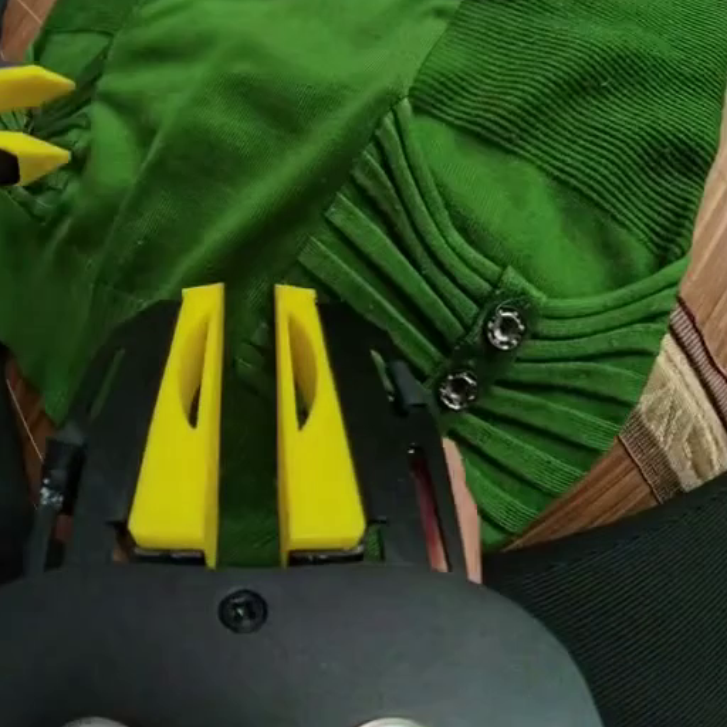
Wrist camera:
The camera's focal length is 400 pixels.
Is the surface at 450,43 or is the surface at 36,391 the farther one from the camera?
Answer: the surface at 36,391
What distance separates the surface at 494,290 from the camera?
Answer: 18.2cm
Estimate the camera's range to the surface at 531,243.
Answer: 18.5cm
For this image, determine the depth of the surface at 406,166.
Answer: 18.3cm
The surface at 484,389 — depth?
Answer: 18.7cm
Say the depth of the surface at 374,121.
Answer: 18.2cm
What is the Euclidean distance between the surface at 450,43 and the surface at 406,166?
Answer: 8.8cm
